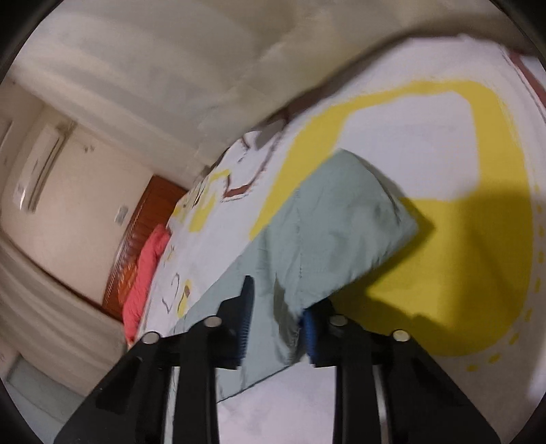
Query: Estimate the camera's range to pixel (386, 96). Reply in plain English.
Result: Approximately 152 mm.
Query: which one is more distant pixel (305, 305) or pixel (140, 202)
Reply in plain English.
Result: pixel (140, 202)
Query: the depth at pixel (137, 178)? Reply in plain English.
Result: I'd estimate 1602 mm.
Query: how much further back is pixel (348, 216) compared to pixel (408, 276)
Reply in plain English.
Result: Depth difference is 27 mm.
